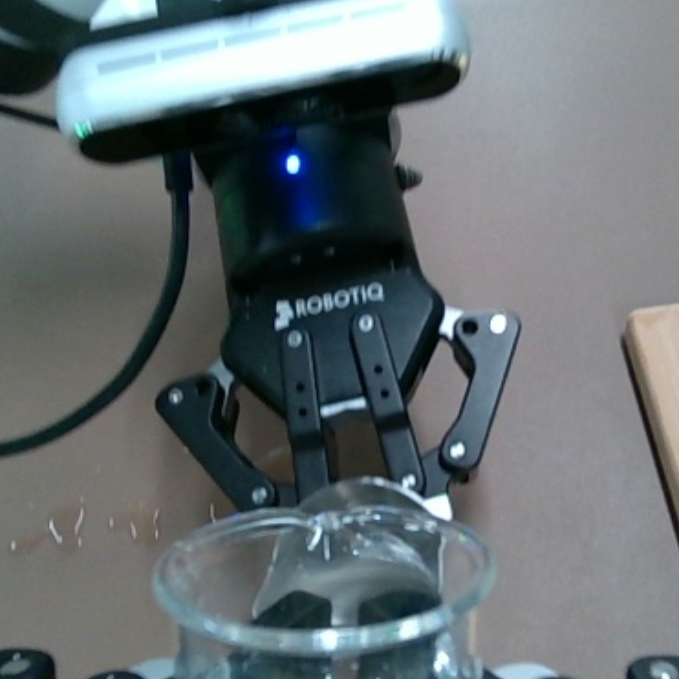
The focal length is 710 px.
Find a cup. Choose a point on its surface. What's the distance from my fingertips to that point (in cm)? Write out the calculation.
Where the fingertips would meet: pixel (358, 625), depth: about 16.4 cm
Cup: pixel (330, 670), depth: about 10.3 cm
Forward = object depth - fingertip depth = 10.3 - 16.4 = -6.1 cm
Right of the fingertips: about 0.0 cm
Down from the fingertips: about -1.5 cm
Straight-line distance = sqrt(forward^2 + right^2 + down^2) = sqrt((-6.1)^2 + 0.0^2 + (-1.5)^2) = 6.3 cm
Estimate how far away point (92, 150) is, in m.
0.189
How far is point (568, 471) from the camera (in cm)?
33.0
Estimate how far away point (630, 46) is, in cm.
46.5
